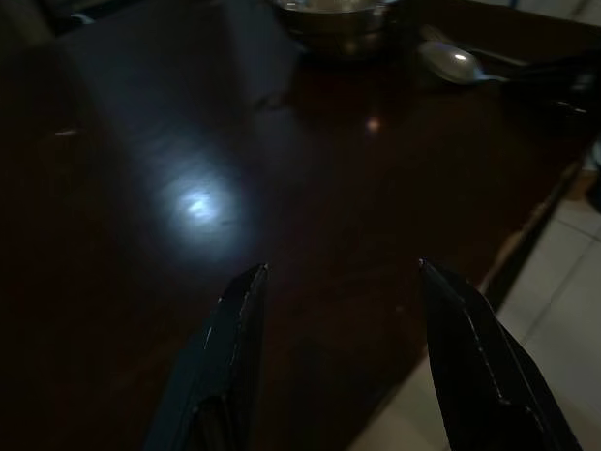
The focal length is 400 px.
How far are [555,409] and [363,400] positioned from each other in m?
0.14

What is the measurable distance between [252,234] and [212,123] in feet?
0.47

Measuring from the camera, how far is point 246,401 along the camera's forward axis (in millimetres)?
79

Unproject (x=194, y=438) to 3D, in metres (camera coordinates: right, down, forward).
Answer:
(-0.016, 0.033, 0.061)

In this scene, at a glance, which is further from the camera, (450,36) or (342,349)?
(450,36)

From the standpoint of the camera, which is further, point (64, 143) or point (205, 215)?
point (64, 143)

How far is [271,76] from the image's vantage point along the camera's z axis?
40.3 cm

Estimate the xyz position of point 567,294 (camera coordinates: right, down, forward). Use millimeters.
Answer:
(626, 162, 910)

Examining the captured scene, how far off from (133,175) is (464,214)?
25.7 centimetres

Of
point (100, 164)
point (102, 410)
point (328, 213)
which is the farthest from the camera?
point (100, 164)

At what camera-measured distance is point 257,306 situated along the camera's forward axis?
0.10 meters

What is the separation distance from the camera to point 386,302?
0.22 meters

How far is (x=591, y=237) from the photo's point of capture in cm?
99.8

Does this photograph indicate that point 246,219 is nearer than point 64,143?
Yes

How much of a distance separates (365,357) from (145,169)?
0.770 feet

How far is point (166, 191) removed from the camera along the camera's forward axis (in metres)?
0.31

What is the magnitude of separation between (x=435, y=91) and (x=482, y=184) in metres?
0.12

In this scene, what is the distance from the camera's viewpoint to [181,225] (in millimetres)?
281

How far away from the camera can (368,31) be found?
361mm

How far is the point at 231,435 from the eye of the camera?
69 millimetres

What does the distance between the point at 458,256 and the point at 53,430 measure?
0.786ft

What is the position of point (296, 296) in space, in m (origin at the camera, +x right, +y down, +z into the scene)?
(-0.002, 0.042, 0.234)

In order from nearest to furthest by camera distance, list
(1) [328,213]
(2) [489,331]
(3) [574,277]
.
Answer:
(2) [489,331] < (1) [328,213] < (3) [574,277]
